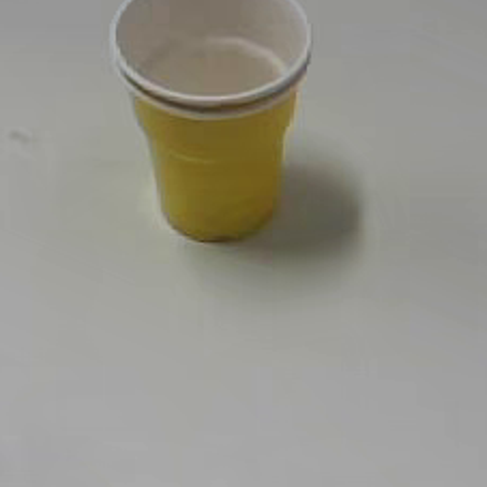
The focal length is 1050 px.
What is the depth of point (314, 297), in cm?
39.6
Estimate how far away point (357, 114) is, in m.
0.46
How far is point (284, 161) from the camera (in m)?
0.44
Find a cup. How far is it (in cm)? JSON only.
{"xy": [209, 43], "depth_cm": 40.0}
